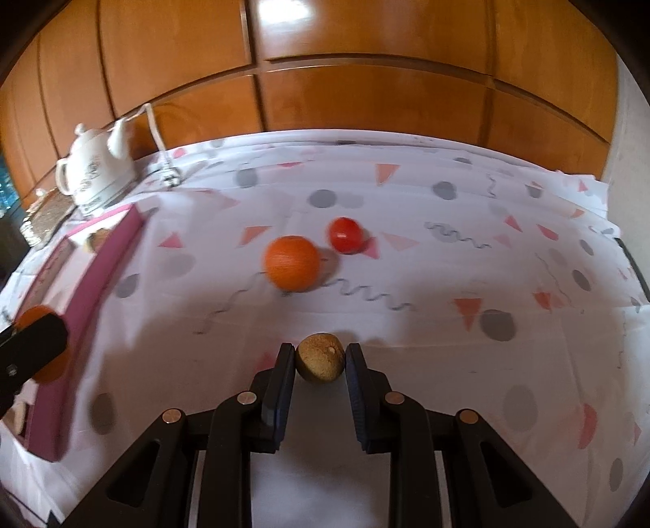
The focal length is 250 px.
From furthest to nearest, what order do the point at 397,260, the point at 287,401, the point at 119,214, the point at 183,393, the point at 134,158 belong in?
the point at 134,158 > the point at 119,214 > the point at 397,260 > the point at 183,393 > the point at 287,401

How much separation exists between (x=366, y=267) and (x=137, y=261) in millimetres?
215

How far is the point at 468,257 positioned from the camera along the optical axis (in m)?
0.18

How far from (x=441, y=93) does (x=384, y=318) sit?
375 mm

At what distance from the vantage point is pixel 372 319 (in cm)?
15.3

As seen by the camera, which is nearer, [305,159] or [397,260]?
[397,260]

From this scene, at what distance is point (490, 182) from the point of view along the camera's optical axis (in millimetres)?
228

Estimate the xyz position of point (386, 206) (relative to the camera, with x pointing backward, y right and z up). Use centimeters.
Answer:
(-23.8, 6.7, 7.7)

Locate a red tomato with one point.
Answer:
(345,234)

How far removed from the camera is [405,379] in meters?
0.12

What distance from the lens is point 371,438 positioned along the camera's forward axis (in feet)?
0.21

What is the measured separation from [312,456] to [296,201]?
22.7 centimetres

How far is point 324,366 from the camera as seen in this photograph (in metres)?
0.11

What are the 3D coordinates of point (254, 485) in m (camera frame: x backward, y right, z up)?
(-0.088, -0.031, -0.096)

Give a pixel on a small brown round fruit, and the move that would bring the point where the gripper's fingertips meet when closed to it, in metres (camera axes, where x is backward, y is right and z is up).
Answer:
(320,362), offset (0.021, -0.001, 0.001)

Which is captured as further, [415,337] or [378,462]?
[415,337]

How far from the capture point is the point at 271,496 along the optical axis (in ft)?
0.28

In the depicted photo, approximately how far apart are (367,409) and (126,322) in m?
0.18

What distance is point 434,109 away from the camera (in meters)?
0.30
